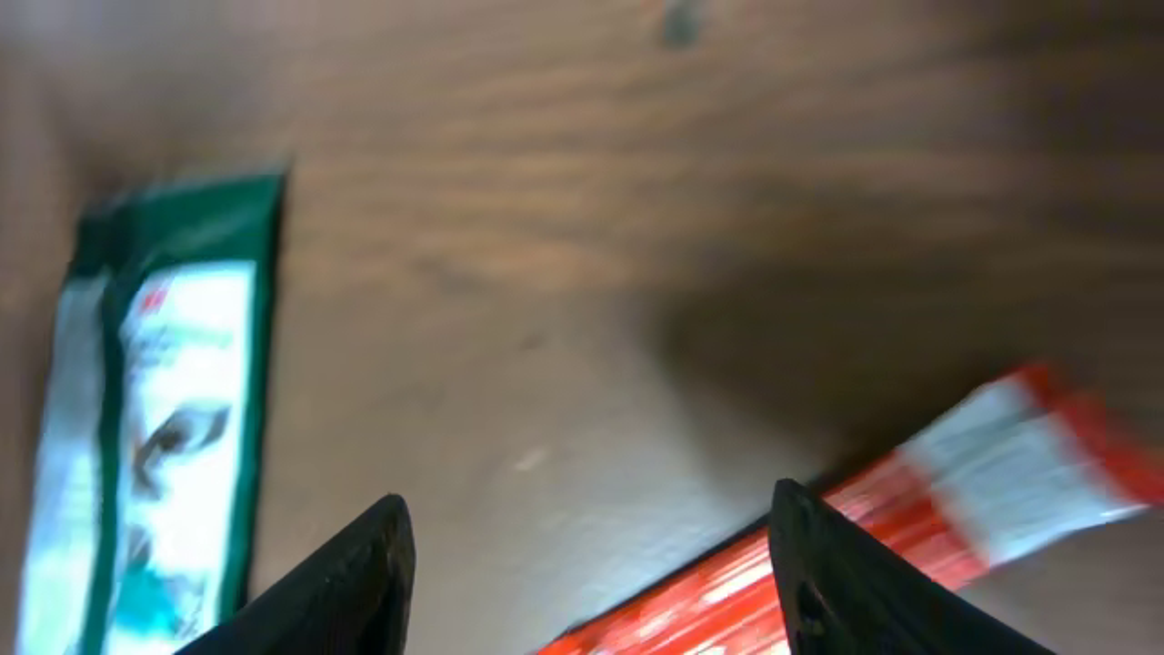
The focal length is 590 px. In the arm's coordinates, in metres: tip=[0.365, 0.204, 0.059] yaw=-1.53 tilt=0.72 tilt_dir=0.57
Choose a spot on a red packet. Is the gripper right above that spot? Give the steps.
Red packet: at (946, 492)
Going straight down, the gripper lands at: (682, 499)
Offset right in the image ≈ 0.061 m
Offset up in the image ≈ 0.005 m
Image right, in the arm's axes = (cos(yaw), sin(yaw)) = (cos(-1.53), sin(-1.53)) = (0.041, -0.999)
Image up, in the arm's axes = (-sin(yaw), cos(yaw)) = (0.999, 0.041)
Move = offset right × image right + offset up × image up = 0.061 × (0.041, -0.999) + 0.005 × (0.999, 0.041) = (0.007, -0.061) m
Goal = tip + move = (0.365, 0.204) + (0.007, -0.061) = (0.372, 0.143) m
Distance to move = √(0.007² + (-0.061)²) = 0.061 m
Lined up (within 0.02 m)? 0.061 ≥ 0.02, so no
